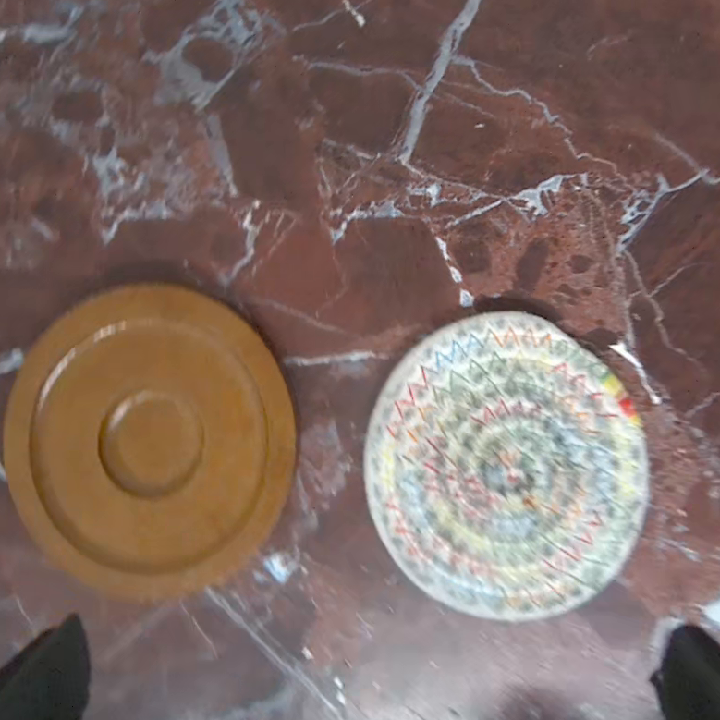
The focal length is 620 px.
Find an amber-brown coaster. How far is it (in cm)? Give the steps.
Position in the image: (149, 417)
Endpoints: (4, 441), (294, 441)
Size in pixels = 294 - 4 = 290 px
Real size ≈ 10.9 cm
Depth = focal length * real size / size in pixels = 620 * 10.9 / 290 = 23.3 cm
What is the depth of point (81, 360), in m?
0.234
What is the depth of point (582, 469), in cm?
23.2
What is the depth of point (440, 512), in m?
0.233
